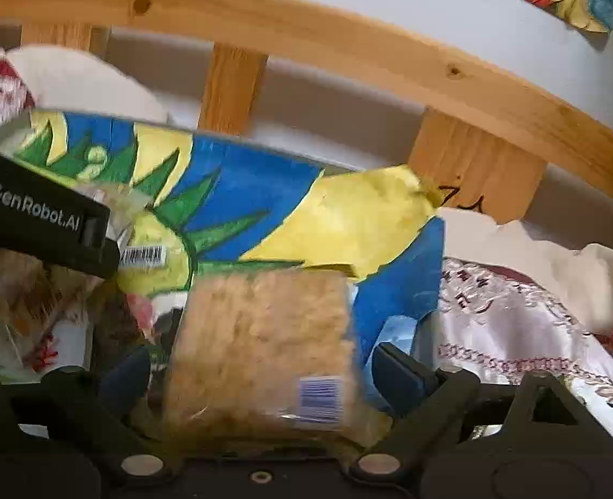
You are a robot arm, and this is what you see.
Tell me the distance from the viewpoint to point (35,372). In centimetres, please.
The camera is 13.9 centimetres from point (35,372).
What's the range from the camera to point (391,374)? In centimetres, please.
Around 11.7 centimetres.
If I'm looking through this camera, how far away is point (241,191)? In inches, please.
Around 10.9 inches.
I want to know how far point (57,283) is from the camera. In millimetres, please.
I'd say 163 millimetres.
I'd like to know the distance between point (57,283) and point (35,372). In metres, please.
Somewhere around 0.044 metres.
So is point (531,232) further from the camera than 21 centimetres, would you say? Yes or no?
Yes.
